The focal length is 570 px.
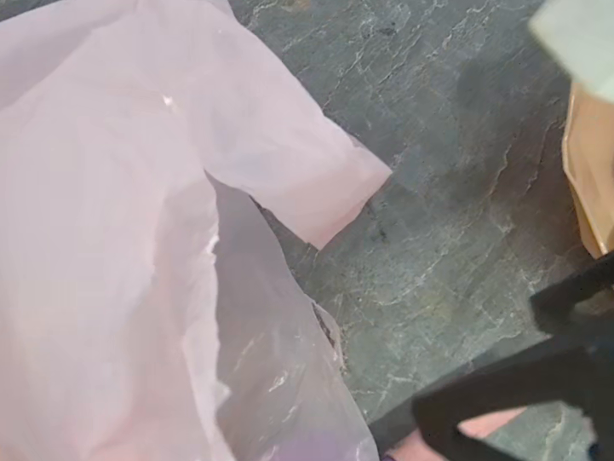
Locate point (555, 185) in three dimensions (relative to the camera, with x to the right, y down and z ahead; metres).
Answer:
(0.160, -0.027, 0.430)

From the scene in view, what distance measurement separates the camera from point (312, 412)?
0.300m

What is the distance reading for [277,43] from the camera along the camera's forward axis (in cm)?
38.9

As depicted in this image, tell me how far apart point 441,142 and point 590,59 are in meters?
0.267

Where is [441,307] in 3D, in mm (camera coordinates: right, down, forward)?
(77, 44, 369)

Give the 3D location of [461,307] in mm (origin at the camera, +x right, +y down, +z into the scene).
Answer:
(89, 45, 374)

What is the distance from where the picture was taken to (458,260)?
1.260 ft

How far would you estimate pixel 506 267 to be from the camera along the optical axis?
394 mm

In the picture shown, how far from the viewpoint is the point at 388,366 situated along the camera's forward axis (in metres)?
0.344

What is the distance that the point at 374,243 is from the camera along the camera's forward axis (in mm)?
367

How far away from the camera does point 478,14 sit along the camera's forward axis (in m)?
0.457

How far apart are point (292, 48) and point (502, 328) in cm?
21.2

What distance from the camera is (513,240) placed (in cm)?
40.3

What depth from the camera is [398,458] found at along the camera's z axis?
1.036 ft
